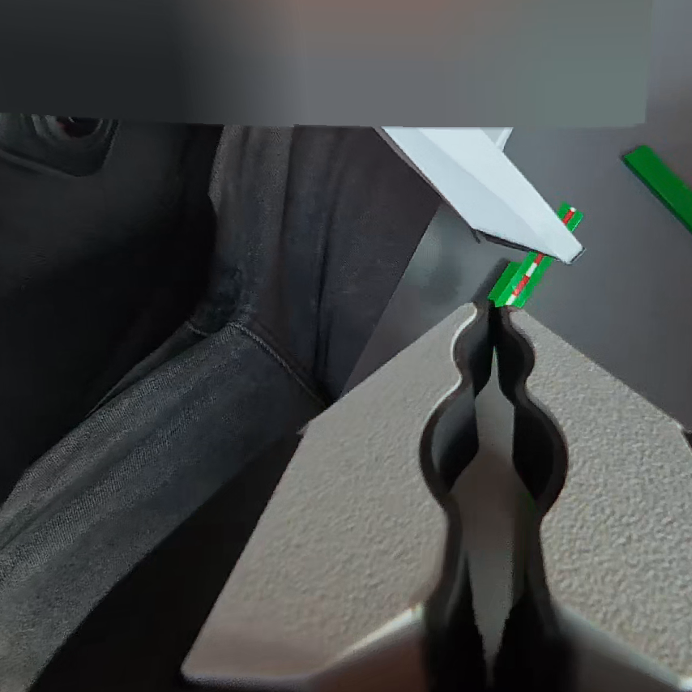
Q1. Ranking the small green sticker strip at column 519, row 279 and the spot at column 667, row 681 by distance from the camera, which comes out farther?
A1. small green sticker strip at column 519, row 279

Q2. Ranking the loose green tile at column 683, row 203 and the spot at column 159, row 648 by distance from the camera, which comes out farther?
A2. loose green tile at column 683, row 203

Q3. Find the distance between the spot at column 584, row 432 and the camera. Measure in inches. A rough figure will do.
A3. 4

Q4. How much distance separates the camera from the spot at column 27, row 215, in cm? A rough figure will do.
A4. 29

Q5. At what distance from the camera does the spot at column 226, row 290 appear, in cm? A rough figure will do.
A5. 40

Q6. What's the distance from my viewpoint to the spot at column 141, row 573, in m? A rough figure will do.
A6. 0.08

